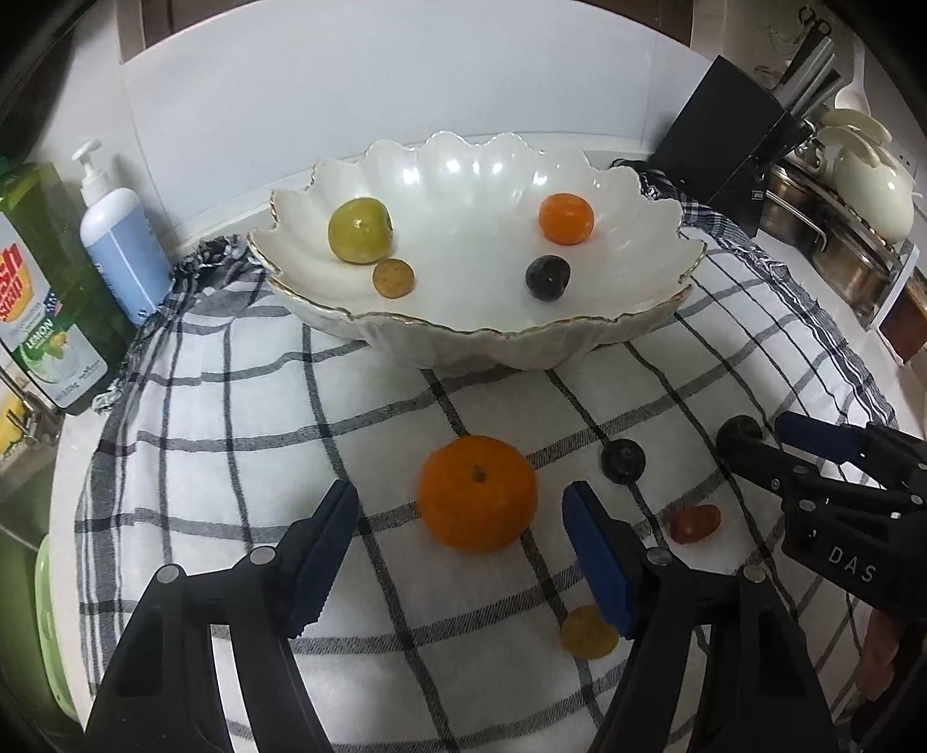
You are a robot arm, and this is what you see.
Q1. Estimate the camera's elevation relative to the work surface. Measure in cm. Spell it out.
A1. fifteen centimetres

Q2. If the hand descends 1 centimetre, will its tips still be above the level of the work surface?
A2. yes

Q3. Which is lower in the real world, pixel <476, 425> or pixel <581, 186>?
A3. pixel <476, 425>

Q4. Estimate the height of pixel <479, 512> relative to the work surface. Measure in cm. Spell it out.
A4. three centimetres

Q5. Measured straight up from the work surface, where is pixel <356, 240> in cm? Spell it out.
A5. three centimetres

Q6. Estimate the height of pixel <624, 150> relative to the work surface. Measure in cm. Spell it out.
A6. four centimetres

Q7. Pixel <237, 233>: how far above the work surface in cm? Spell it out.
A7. three centimetres

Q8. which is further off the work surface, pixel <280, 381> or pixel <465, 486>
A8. pixel <465, 486>

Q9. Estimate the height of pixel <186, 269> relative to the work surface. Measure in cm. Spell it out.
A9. three centimetres

